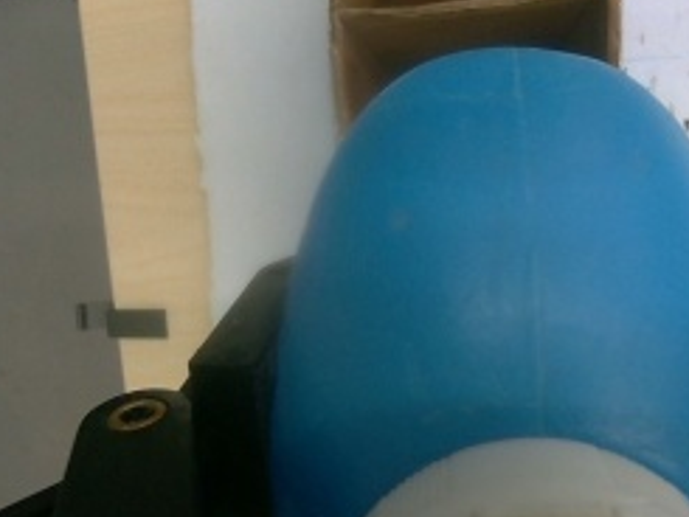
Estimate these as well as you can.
Compute the norm of the vector from the surface at (316, 512) to the surface at (305, 54).
=> 36.0 cm
Depth of the surface at (316, 512) from the viewer?
=> 7.0 cm
Given the surface at (66, 228) and the surface at (524, 363), return the one farther from the camera.
=> the surface at (66, 228)
As seen in the photo, which lies farther from the camera: the surface at (327, 349) or the surface at (21, 209)?
=> the surface at (21, 209)
Which is more close to camera, the surface at (687, 71) or the surface at (305, 54)?
=> the surface at (687, 71)
Compute the norm of the vector from the surface at (687, 71) to the surface at (66, 228).
=> 109.2 cm
Estimate the real-world distance between the surface at (524, 363) and the surface at (327, 349).
=> 2.3 cm
